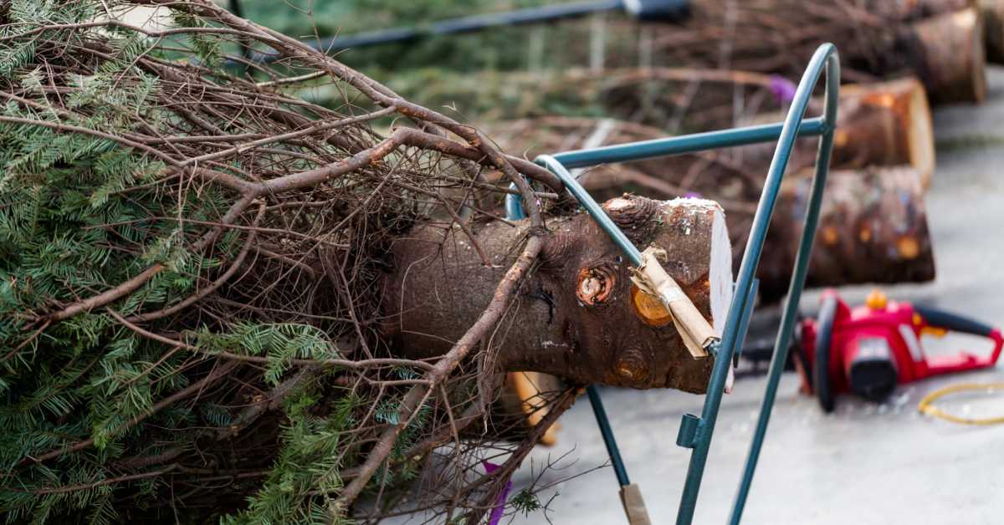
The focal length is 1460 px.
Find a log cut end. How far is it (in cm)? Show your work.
Pixel: (952, 55)
Edges: (945, 13), (959, 101)
Span in the image = √((959 - 945)² + (101 - 13)²) = 89 px
Actual span ≈ 17.0 cm
Distance = focal length × actual span / span in the image = 1460 × 17.0 / 89 = 278.9 cm
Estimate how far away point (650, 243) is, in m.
1.167
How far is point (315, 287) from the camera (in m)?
1.157
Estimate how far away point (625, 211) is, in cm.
118.4
